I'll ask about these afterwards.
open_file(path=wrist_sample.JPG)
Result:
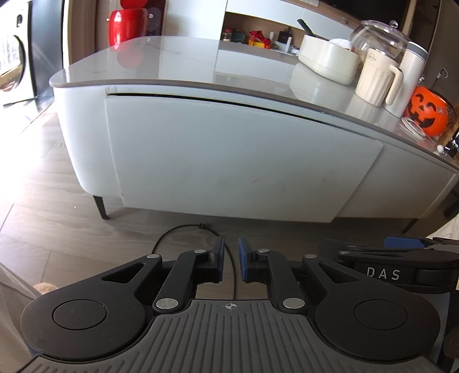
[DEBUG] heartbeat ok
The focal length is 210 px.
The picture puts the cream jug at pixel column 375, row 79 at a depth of 34.5 centimeters.
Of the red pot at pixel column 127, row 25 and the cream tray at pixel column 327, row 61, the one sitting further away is the red pot.
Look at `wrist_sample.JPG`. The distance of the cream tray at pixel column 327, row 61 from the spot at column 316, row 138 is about 33.2 centimeters.
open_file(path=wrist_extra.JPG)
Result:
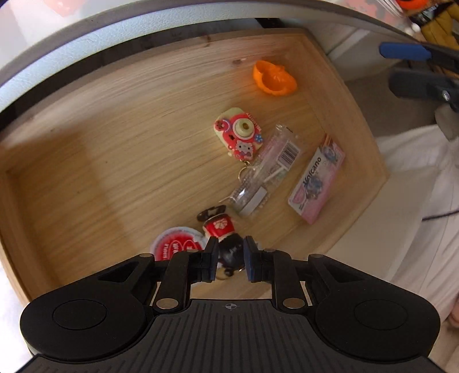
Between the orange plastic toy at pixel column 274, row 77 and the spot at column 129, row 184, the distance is 21.7 centimeters.
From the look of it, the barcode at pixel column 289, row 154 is 23.1 centimeters from the camera.
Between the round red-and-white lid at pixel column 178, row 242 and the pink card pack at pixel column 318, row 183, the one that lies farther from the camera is the pink card pack.
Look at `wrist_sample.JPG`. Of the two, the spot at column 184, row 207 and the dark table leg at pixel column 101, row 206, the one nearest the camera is the spot at column 184, row 207.
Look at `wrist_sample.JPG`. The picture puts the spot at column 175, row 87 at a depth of 21.2 centimeters.
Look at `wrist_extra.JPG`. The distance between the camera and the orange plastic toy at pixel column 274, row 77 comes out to 24.6 centimeters.
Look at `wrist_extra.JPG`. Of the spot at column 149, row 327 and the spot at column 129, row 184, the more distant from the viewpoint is the spot at column 129, row 184.
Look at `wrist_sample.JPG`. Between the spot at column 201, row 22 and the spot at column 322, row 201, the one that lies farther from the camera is the spot at column 201, row 22.
